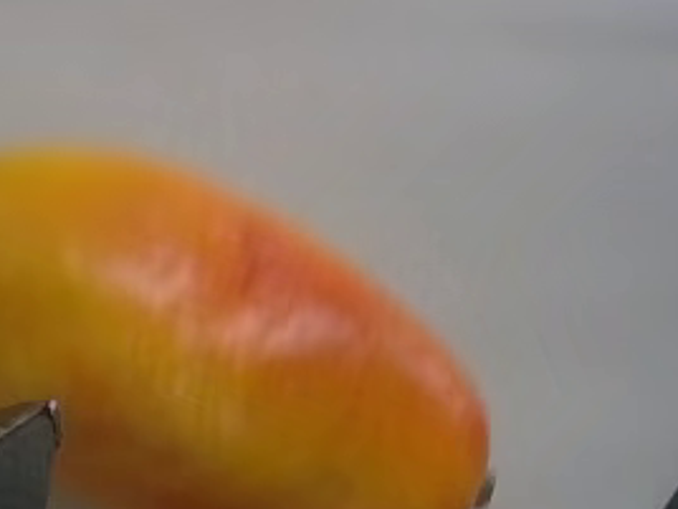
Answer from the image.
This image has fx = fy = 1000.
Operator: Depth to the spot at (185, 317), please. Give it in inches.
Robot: 5.8 inches.
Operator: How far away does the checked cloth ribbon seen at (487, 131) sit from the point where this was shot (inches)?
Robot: I can't see the checked cloth ribbon here.
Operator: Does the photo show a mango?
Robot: yes
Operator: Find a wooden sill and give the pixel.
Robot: I don't see a wooden sill.
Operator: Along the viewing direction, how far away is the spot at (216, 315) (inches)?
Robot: The depth is 5.9 inches.
